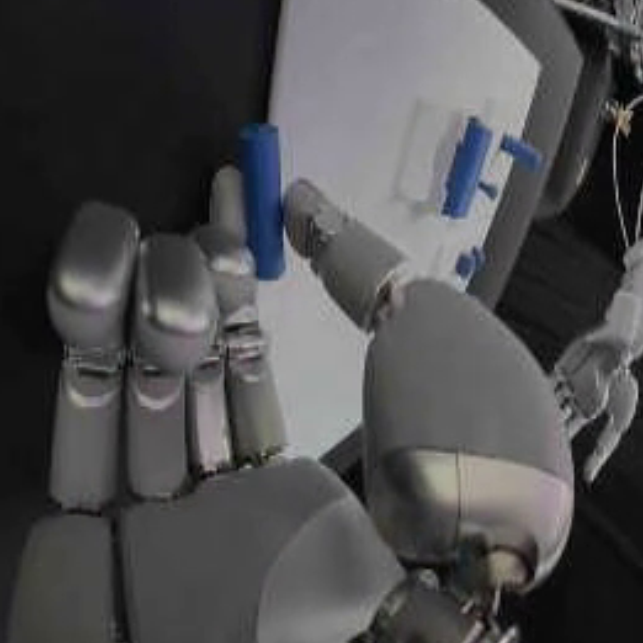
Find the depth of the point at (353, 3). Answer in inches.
4.6 in
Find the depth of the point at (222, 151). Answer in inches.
4.7 in
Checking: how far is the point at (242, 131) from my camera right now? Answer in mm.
109 mm
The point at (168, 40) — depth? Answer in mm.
83 mm
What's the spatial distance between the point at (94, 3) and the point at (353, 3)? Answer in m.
0.105 m
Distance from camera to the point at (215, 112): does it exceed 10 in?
no
